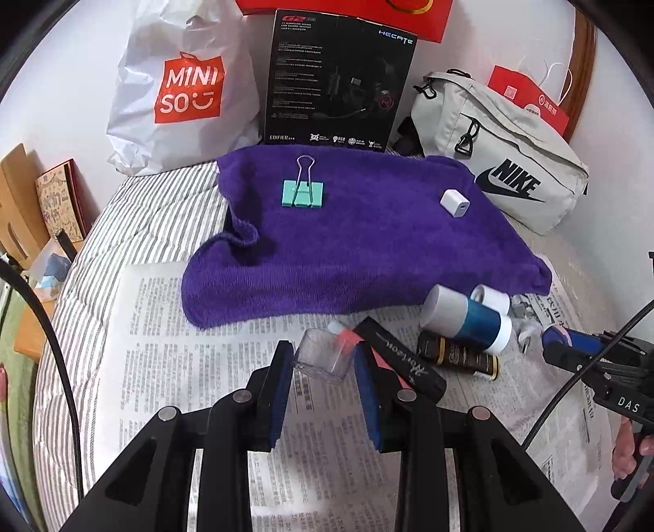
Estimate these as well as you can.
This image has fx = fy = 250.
Operator: Can you tell how far the teal binder clip at (303, 193) is from the camera? Measure in millimeters. Leave out the unit.
Robot: 250
Operator: Can you tell how far the purple towel at (368, 246) is from the camera? Measure in millimeters. Leave out the unit.
Robot: 232
Operator: Can you tell how far the point at (369, 494) is from the camera? Measure in millimeters. Leave out the unit.
Robot: 108
Operator: Can you tell how far the point at (264, 316) is from the camera? Measure in millimeters. Leave out the unit.
Robot: 175
Operator: Can you tell how far the black carton at (339, 82) is from the camera? Measure in millimeters. Leave out the unit.
Robot: 283
Operator: Can you tell how far the grey waist bag at (503, 164) is from the camera? Measure in millimeters. Leave out the unit.
Robot: 294
